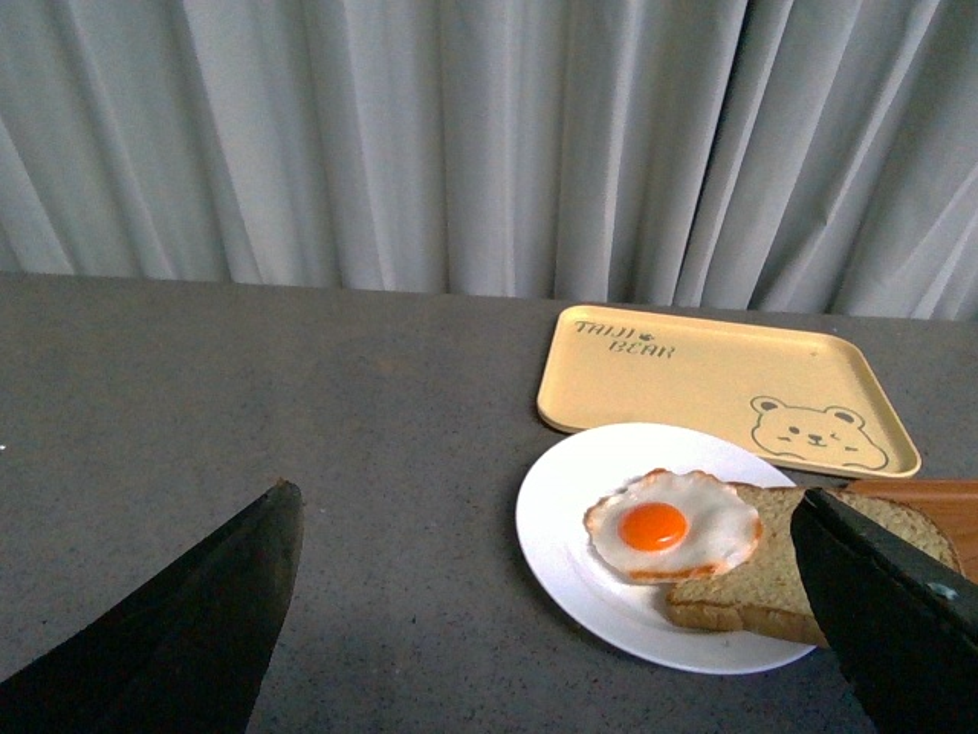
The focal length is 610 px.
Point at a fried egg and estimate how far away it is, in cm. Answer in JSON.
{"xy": [671, 526], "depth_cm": 38.7}
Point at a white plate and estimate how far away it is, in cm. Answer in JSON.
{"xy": [573, 543], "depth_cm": 40.0}
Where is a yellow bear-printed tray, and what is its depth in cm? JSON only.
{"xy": [717, 383], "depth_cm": 58.0}
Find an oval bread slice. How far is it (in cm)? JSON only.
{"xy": [772, 575], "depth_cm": 33.8}
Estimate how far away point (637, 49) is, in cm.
57.4
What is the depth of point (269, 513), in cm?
8.9
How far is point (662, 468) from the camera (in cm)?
44.7
